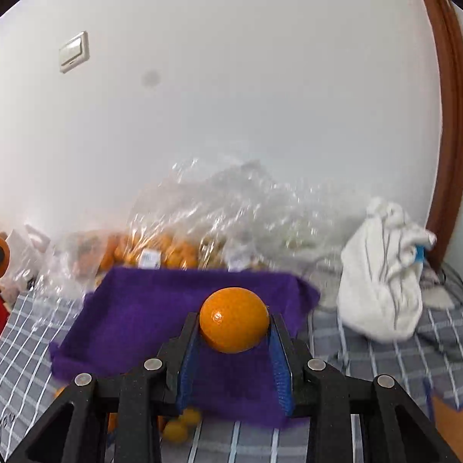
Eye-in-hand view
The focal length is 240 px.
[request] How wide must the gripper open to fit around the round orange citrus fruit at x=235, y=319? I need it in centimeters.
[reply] 3.2 centimeters
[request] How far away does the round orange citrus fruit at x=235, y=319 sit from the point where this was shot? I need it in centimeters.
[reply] 10.2 centimeters
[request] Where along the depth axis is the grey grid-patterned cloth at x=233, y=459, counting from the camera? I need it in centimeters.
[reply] 18.0 centimeters
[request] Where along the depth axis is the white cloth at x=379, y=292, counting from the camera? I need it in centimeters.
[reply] 25.2 centimeters
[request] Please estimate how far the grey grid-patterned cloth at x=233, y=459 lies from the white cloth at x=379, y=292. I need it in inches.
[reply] 10.1 inches
